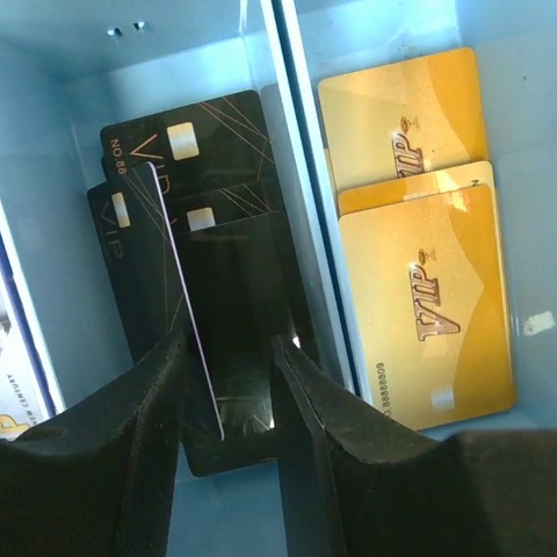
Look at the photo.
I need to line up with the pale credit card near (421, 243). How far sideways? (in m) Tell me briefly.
Should be 0.067 metres right.
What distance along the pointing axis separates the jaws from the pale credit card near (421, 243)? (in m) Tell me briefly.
Roughly 0.044 metres.
